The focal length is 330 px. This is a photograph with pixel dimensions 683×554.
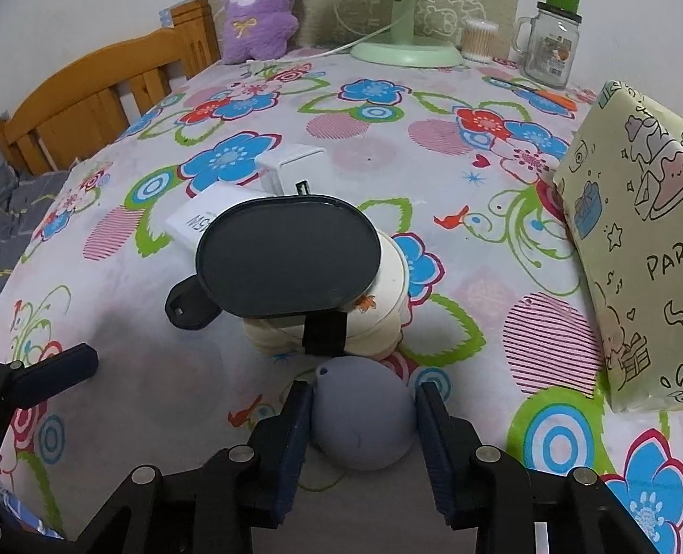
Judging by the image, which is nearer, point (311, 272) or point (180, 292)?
point (311, 272)

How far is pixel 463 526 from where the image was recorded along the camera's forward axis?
58mm

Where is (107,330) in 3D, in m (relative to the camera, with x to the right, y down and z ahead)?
(-0.133, 0.026, 0.152)

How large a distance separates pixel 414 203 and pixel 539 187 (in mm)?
102

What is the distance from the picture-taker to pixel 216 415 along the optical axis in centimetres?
12.2

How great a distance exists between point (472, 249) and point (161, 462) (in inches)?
7.24

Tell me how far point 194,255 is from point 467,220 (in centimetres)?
14.9

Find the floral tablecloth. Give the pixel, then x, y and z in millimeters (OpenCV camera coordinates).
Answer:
[474,199], at (83, -51, 195)

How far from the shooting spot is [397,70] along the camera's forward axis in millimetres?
373

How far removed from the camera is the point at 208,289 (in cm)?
11.9

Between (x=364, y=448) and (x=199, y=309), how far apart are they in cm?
10.1

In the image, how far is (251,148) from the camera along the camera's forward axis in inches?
9.81

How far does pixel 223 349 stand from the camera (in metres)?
0.141

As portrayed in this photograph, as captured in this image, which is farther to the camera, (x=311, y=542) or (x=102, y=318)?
(x=102, y=318)

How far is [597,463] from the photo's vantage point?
0.092m

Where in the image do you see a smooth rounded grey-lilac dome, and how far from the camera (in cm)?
(361, 419), 10.5 cm

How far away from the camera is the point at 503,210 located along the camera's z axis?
0.615ft

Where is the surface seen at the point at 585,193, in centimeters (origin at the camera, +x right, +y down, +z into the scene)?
(13.8, -5.2, 14.8)
